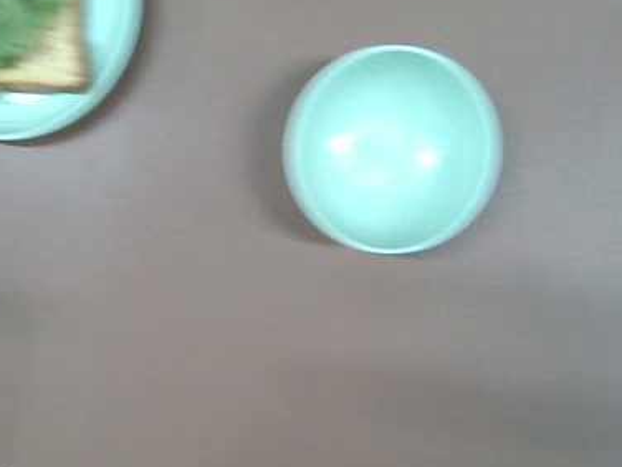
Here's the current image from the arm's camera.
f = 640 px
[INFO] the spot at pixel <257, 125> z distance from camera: 47.9 cm
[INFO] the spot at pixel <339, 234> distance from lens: 43.5 cm
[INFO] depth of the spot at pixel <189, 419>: 48.7 cm
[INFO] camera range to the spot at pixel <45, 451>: 48.0 cm
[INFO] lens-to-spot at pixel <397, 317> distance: 49.5 cm
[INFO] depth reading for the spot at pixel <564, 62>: 49.3 cm
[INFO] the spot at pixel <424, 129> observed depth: 47.2 cm
